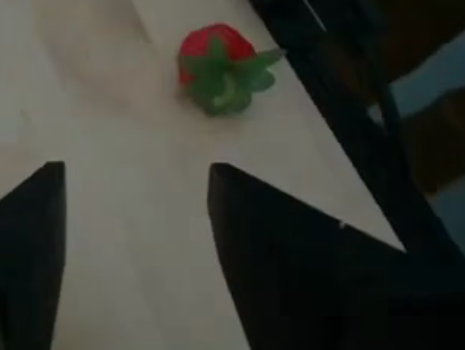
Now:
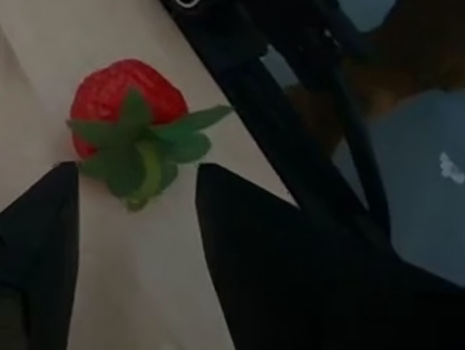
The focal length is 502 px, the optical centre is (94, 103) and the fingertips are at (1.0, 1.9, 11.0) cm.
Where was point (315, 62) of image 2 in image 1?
[347, 32]
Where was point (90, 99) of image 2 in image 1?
[191, 44]
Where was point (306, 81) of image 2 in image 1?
[348, 52]
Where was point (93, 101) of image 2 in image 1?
[193, 45]
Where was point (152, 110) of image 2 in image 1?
[231, 51]
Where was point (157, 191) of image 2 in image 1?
[234, 109]
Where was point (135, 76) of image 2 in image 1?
[222, 32]
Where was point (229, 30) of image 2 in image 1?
[296, 16]
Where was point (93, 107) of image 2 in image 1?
[193, 49]
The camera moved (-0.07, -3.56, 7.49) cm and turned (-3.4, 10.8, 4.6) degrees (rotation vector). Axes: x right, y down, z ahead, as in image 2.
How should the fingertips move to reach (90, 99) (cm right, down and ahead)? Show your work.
Match in image 1: (191, 44)
Lens distortion: small
Without the rotation = (191, 44) rotated by (3.4, -10.8, -4.6) degrees = (90, 11)
Shift in y = 11 - 99 = -88 px
Pixels from centre = 11 - 103 = -92 px
Depth = (focal length × move down - pixels from centre × move ahead) / shift = (502 × (-3.56) - (-92) × 7.49) / (-88) = (-1787.12 - (-689.08)) / (-88) = -1098.04 / (-88) = 12.5 cm
Right of the camera = (x - centre x) × depth / focal length = (90 - 94) × 12.5 / 502 = -0.1 cm
Down from the camera = (y - centre y) × depth / focal length = (99 - 103) × 12.5 / 502 = -0.1 cm
From the fingertips = (right, down, depth) - fingertips = (-0.1, -0.1, 12.5) - (1.0, 1.9, 11.0) = (-1.1, -2.0, 1.5) cm
Between the fingers? no
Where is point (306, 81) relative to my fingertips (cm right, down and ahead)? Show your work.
Match in image 1: (348, 52)
Lens distortion: small
Without the rotation = (348, 52) rotated by (3.4, -10.8, -4.6) degrees = (234, 11)
Shift in x = 234 - 306 = -72 px
Pixels from centre = 234 - 94 = 140 px
Depth = (focal length × move right - pixels from centre × move ahead) / shift = (502 × (-0.07) - 140 × 7.49) / (-72) = (-35.14 - 1048.6) / (-72) = -1083.74 / (-72) = 15.1 cm
Right of the camera = (x - centre x) × depth / focal length = (306 - 94) × 15.1 / 502 = 6.4 cm
Down from the camera = (y - centre y) × depth / focal length = (81 - 103) × 15.1 / 502 = -0.7 cm
From the fingertips = (right, down, depth) - fingertips = (6.4, -0.7, 15.1) - (1.0, 1.9, 11.0) = (5.4, -2.6, 4.1) cm
Between the fingers? no
